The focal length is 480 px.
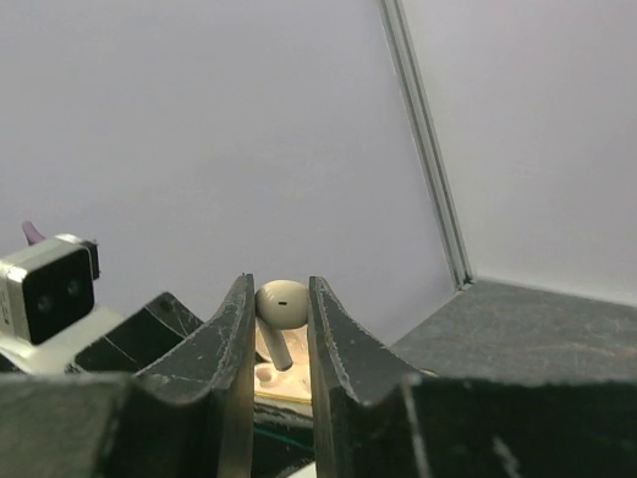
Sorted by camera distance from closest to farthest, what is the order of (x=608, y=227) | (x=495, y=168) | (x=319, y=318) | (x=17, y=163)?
(x=319, y=318)
(x=17, y=163)
(x=608, y=227)
(x=495, y=168)

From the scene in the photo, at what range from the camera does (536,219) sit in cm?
82.4

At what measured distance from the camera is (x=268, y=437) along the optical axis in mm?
201

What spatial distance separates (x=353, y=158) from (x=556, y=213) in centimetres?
34.2

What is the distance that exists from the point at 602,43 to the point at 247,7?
49.1 cm

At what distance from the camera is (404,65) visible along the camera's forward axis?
2.843 feet

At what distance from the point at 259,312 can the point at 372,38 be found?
2.625ft

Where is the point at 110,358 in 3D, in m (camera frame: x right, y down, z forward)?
(-0.097, 0.056, 0.218)

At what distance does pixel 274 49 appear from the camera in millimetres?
734

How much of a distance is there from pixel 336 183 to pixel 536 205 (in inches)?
13.14

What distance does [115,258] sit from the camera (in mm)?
630

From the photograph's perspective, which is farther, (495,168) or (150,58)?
(495,168)

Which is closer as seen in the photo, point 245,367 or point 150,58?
point 245,367

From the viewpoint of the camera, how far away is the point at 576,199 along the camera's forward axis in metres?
0.754

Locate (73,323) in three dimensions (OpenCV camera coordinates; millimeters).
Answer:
(-127, 44, 243)

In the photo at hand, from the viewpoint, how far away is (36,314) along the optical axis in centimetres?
21.9

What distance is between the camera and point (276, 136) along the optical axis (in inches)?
29.56

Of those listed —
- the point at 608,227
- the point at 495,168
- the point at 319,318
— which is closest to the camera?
the point at 319,318

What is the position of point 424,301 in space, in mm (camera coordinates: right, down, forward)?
(210, 123, 967)

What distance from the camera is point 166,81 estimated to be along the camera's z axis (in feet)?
2.118

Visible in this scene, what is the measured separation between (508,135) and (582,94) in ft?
0.442

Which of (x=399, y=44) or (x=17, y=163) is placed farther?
(x=399, y=44)

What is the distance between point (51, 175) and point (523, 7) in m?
0.686
